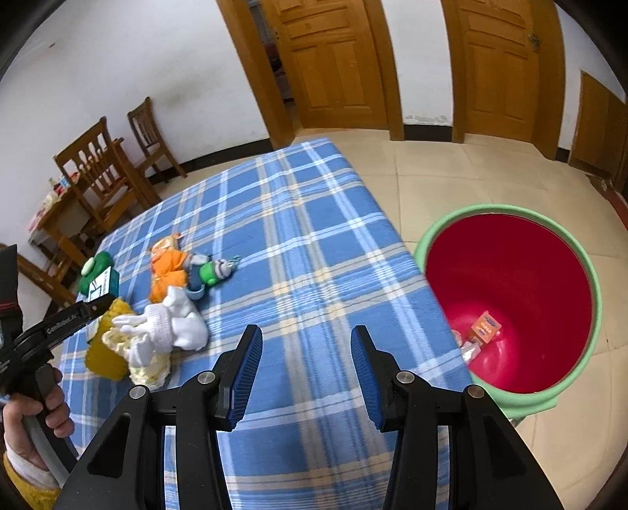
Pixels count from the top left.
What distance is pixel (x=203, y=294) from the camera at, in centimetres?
21.2 cm
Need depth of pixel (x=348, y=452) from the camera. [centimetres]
11.4 cm
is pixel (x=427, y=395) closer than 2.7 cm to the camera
no
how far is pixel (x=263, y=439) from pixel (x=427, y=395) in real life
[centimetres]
12.0 cm
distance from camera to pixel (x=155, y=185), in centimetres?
216.0 cm
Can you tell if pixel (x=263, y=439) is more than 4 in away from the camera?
yes
